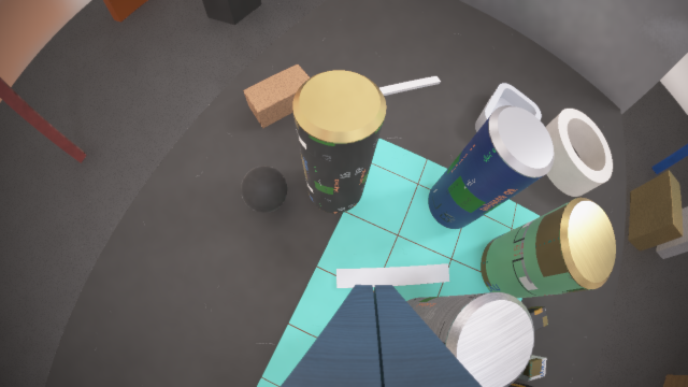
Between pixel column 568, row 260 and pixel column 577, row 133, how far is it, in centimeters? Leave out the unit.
28

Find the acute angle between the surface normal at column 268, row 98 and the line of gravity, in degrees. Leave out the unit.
1

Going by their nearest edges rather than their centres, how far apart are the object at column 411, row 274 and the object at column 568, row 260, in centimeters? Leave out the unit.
3

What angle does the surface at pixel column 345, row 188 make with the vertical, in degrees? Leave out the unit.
0

